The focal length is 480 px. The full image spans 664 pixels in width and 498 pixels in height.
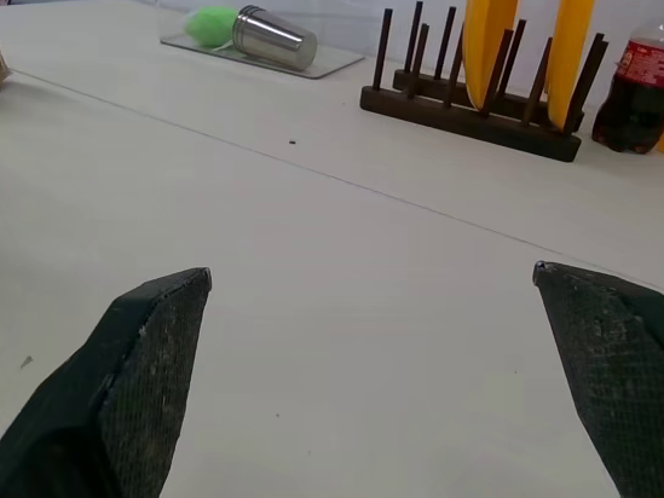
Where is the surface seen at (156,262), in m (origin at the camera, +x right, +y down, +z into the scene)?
(-0.088, 0.007, 0.236)

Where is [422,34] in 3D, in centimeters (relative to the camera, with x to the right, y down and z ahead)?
(8.4, -19.9, 43.4)

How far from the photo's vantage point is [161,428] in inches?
2.97

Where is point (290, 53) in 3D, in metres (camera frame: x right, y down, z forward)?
(-0.048, -0.226, 0.542)

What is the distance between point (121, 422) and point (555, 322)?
8.2cm

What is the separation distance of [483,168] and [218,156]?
8.30 inches

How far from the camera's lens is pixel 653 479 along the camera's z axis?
68mm

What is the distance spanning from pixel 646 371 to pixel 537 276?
3.8 centimetres

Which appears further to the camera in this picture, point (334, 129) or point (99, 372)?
point (334, 129)

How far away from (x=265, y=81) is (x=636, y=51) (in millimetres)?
360

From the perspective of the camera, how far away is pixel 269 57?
0.557 meters

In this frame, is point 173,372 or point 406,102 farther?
point 406,102

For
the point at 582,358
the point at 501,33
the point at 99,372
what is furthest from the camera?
the point at 501,33

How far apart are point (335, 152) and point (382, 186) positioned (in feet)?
0.201

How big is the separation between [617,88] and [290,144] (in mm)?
320

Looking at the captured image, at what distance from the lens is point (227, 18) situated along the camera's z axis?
56.3 centimetres

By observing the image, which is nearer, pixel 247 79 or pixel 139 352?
pixel 139 352

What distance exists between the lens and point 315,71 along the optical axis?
56.5 centimetres

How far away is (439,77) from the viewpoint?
1.755 ft

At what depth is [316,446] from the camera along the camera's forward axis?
16.1 centimetres

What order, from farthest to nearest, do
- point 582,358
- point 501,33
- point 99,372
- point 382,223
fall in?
1. point 501,33
2. point 382,223
3. point 582,358
4. point 99,372

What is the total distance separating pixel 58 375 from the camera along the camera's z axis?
0.063m

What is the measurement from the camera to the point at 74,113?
38.7 centimetres
